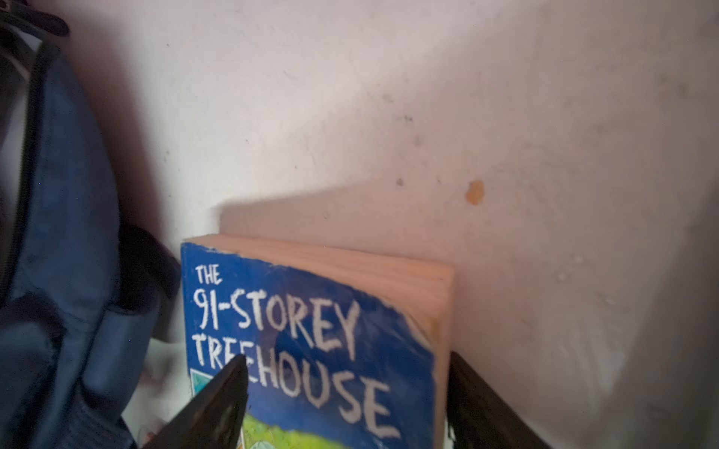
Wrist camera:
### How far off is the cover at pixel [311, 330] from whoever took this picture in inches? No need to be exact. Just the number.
3

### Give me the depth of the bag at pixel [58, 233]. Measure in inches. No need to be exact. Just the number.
6

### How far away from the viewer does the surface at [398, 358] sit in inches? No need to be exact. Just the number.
3

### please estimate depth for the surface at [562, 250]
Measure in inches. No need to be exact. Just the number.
3

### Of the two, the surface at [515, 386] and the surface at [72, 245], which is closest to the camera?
surface at [515, 386]

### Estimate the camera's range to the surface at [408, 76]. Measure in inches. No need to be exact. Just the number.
4

